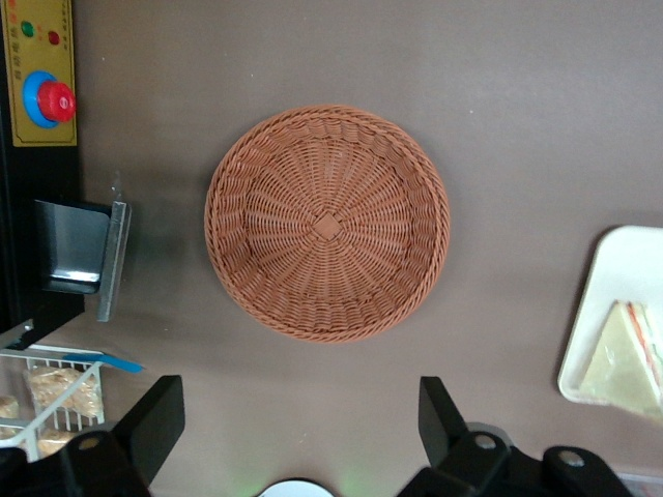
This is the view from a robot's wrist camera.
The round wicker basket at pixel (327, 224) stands six centimetres high.
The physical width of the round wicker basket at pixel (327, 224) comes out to twenty-nine centimetres.
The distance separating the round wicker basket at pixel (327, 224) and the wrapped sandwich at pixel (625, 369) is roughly forty-five centimetres.
